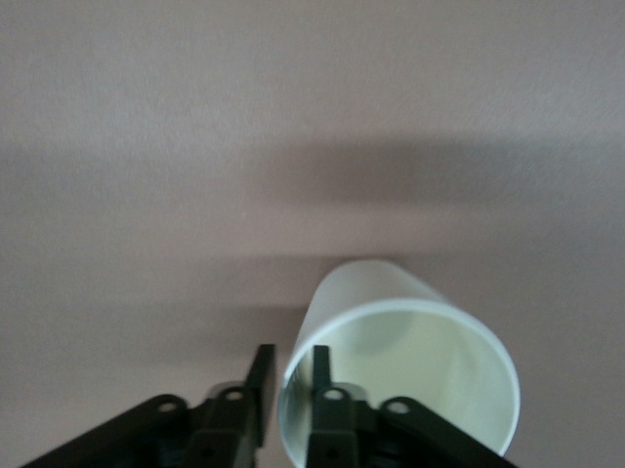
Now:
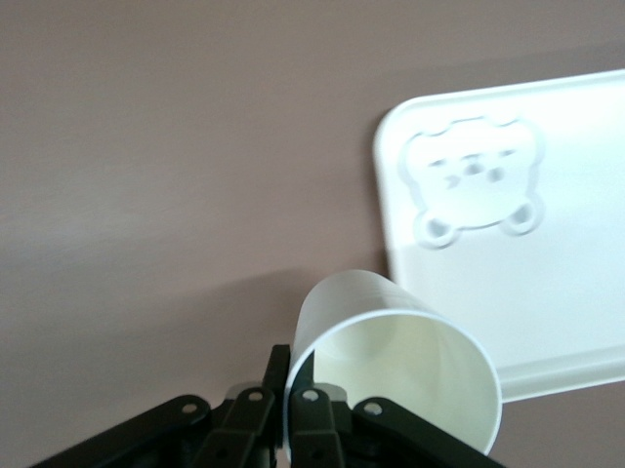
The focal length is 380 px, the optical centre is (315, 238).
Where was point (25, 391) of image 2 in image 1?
[467, 198]
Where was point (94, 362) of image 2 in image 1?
[565, 177]
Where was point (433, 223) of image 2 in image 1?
out of view
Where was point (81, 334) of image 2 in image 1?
[564, 134]
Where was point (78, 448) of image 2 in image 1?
on the gripper
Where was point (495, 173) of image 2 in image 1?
out of view
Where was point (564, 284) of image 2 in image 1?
out of view
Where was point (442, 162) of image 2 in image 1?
out of view
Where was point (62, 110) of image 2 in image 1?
out of view
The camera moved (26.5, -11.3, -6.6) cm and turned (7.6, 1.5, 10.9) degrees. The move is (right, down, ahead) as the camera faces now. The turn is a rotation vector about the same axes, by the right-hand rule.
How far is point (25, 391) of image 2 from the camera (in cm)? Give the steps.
Match in image 1: (467, 198)
Lens distortion: small
Corrected for the turn = (467, 198) rotated by (-7.6, -1.5, -10.9) degrees = (449, 222)
Parallax in x = 449 - 25 = 424 px
Pixels from centre = 449 - 315 = 134 px
Depth = (focal length · move right - pixels from centre · move ahead) / parallax = (380 · 26.5 - 134 · (-6.6)) / 424 = (10070 - (-884.4)) / 424 = 10954.4 / 424 = 25.8 cm
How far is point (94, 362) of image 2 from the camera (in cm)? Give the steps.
Match in image 1: (565, 177)
Lens distortion: small
Corrected for the turn = (565, 177) rotated by (-7.6, -1.5, -10.9) degrees = (536, 185)
Parallax in x = 536 - 94 = 442 px
Pixels from centre = 536 - 315 = 221 px
Depth = (focal length · move right - pixels from centre · move ahead) / parallax = (380 · 26.5 - 221 · (-6.6)) / 442 = (10070 - (-1458.6)) / 442 = 11528.6 / 442 = 26.1 cm
